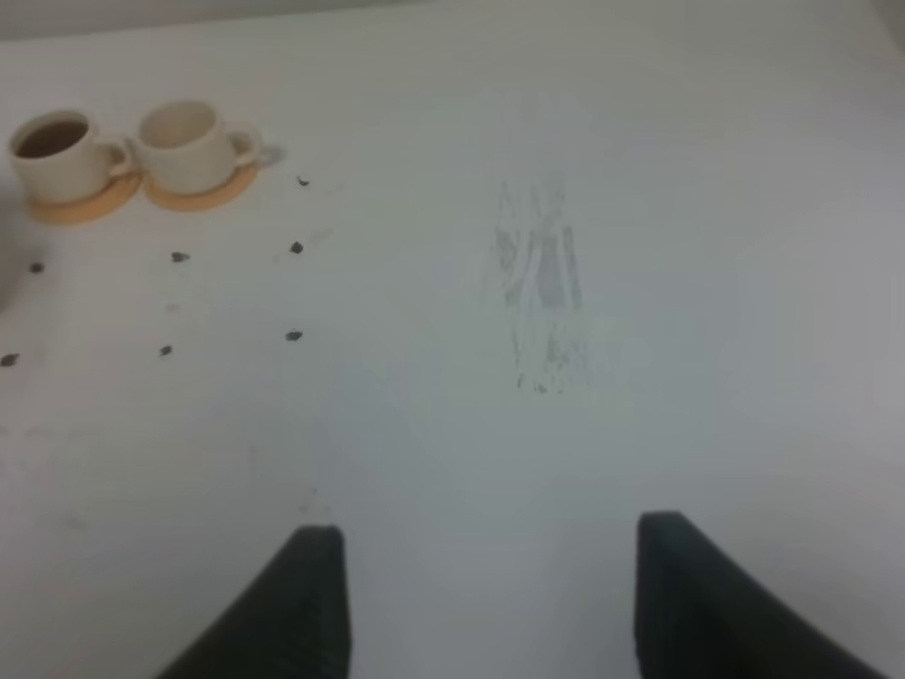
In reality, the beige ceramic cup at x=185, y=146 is 2.6 in wide.
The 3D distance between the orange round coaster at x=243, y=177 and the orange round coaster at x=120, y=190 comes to 3.2 in.
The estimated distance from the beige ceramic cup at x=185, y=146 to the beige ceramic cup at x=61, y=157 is 3.1 in.
